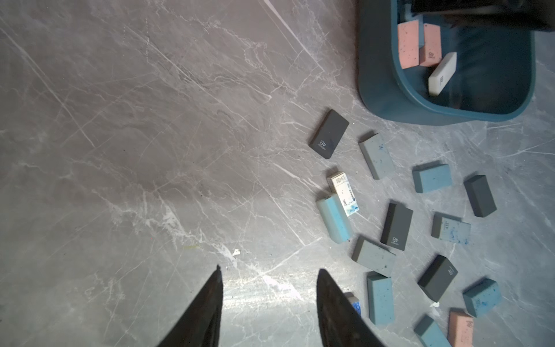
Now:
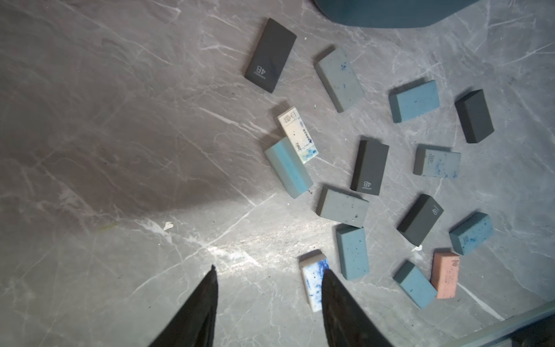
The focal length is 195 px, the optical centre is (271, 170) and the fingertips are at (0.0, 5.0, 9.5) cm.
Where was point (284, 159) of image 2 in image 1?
[333, 211]
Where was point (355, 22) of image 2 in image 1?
[390, 117]
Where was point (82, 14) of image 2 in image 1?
[208, 93]
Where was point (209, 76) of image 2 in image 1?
[284, 142]
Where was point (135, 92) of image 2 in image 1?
[232, 147]
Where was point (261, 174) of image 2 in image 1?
[312, 220]
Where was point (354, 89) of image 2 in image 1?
[388, 164]
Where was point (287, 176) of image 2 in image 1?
[335, 225]
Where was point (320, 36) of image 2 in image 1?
[364, 122]
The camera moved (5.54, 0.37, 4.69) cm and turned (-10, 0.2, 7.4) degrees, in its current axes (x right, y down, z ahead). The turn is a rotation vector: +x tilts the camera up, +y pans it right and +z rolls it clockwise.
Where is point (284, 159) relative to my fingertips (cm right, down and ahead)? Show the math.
Same point in image 1: (333, 211)
Lens distortion: small
Without the rotation = (333, 211) rotated by (10, -0.2, -7.4) degrees = (334, 168)
Disparity in x = 334 - 284 = 50 px
Pixels from centre = 334 - 271 = 63 px
Depth = (focal length × move right - pixels from centre × move ahead) / disparity = (195 × 5.54 - 63 × 4.69) / 50 = (1080.3 - 295.47) / 50 = 784.83 / 50 = 15.7 cm
Right of the camera = (x - centre x) × depth / focal length = (284 - 271) × 15.7 / 195 = 1.0 cm
Down from the camera = (y - centre y) × depth / focal length = (159 - 170) × 15.7 / 195 = -0.9 cm
Offset = (right, down, depth) - fingertips = (1.0, -0.9, 15.7) - (0.0, 5.0, 9.5) = (1.0, -5.9, 6.2) cm
Between the fingers? no
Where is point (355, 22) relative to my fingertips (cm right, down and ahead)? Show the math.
Same point in image 1: (390, 117)
Lens distortion: small, but non-square pixels can throw off triangulation
Depth ≈ 15.7 cm
Right of the camera ≈ 6.8 cm
Down from the camera ≈ -11.1 cm
Offset = (right, down, depth) - fingertips = (6.8, -11.1, 15.7) - (0.0, 5.0, 9.5) = (6.8, -16.1, 6.2) cm
Between the fingers? no
